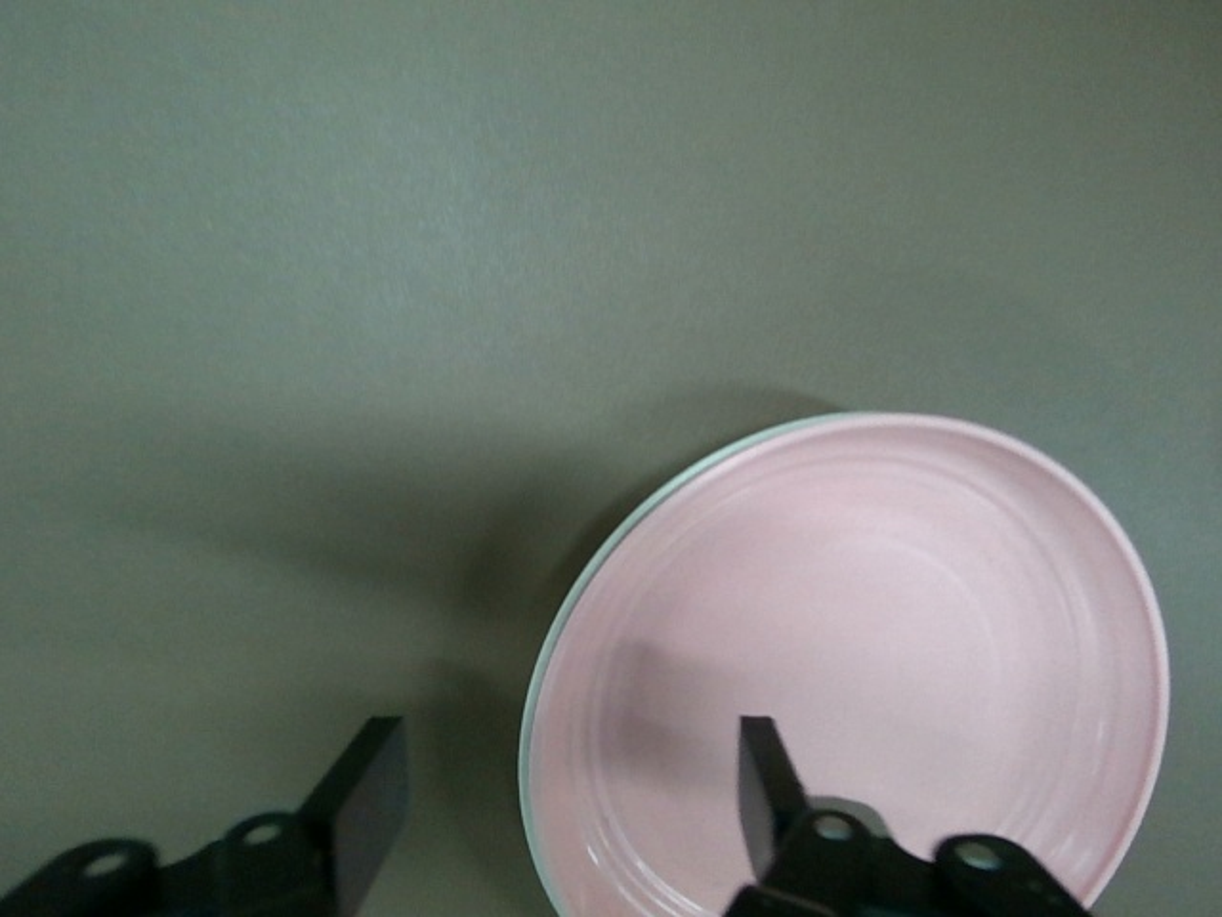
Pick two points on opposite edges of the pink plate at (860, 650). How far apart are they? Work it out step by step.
Actual size ≈ 19.3 cm
Edges: (534, 672), (1168, 653)
Size in the image = √((1168 - 534)² + (672 - 653)²) = 634 px
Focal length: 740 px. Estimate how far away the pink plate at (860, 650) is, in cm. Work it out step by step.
Distance from the camera = focal length · actual size / size in the image = 740 · 19.3 / 634 = 22.5 cm
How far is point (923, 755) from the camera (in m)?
0.243
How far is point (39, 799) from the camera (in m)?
0.203
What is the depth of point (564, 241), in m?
0.209
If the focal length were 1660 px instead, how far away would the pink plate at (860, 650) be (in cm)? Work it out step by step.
Distance from the camera = focal length · actual size / size in the image = 1660 · 19.3 / 634 = 50.5 cm
